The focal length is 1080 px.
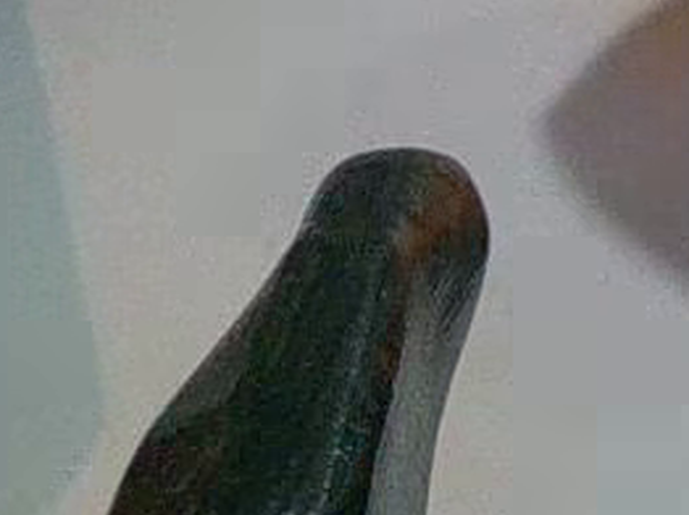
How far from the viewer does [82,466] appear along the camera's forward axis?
0.303 m

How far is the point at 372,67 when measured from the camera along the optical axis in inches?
14.95

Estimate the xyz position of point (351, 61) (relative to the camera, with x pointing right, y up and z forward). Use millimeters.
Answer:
(2, 71, 389)

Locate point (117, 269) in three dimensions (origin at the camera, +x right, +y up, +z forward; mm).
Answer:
(-71, -3, 361)

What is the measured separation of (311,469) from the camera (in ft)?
0.211

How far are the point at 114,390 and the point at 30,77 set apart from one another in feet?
0.737

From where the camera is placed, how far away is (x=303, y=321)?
73mm

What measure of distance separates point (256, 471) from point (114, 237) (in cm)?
31.9

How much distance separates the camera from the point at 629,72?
0.315 meters

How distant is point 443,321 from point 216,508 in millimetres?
34

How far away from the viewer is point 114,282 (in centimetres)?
35.6

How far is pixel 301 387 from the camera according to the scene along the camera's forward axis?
6.8cm

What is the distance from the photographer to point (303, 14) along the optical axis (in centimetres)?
42.9

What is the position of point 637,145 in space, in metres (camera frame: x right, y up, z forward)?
(0.082, 0.031, 0.292)

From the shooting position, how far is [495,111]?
33.1cm

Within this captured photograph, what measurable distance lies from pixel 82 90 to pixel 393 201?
0.397 metres
